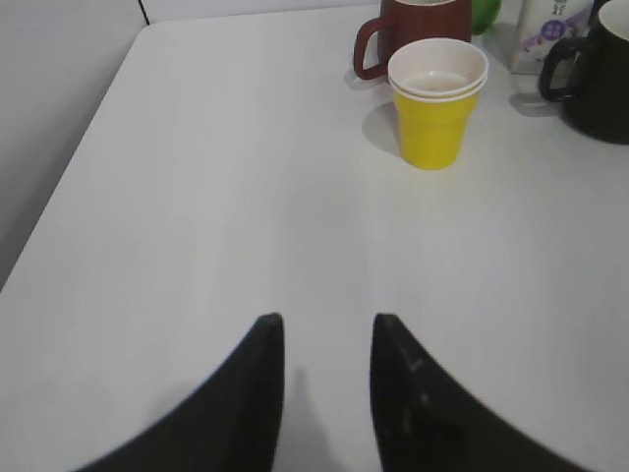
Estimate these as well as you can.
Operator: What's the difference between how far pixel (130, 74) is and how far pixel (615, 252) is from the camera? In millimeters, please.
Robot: Around 220 mm
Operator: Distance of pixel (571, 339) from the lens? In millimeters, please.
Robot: Around 290 mm
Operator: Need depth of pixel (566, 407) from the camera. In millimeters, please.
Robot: Around 266 mm
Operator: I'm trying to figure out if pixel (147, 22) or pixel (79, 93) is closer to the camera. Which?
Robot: Pixel (79, 93)
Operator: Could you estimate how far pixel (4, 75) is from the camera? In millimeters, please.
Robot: Around 451 mm
